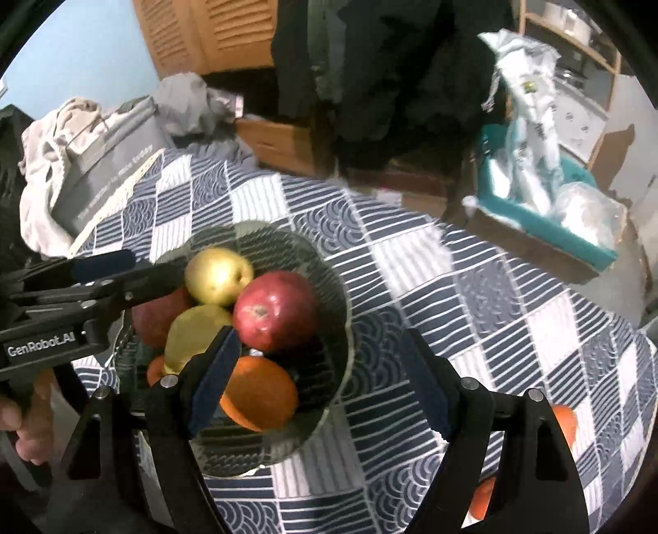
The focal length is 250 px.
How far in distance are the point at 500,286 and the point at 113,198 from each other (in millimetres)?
636

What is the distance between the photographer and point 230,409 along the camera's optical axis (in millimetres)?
150

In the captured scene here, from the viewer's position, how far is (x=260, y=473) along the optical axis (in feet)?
0.513

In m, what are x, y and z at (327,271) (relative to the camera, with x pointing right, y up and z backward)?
(0.008, -0.005, -0.210)

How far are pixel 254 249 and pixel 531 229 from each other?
1.393 feet

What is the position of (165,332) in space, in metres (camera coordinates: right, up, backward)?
(-0.137, -0.060, -0.193)

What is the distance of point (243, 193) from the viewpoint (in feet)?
1.054

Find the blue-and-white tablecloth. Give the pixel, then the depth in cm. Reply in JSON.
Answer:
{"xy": [473, 312], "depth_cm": 20.9}

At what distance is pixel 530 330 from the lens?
19.1 centimetres

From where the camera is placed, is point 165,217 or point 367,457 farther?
point 165,217

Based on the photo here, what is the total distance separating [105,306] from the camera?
2.97 inches

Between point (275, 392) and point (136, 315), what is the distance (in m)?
0.151

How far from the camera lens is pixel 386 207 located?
0.274 metres

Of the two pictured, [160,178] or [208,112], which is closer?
[160,178]

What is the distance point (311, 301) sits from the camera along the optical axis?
201 mm

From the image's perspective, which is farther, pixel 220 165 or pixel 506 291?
pixel 220 165

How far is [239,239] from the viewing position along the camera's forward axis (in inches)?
11.38

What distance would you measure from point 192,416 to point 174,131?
0.803 m
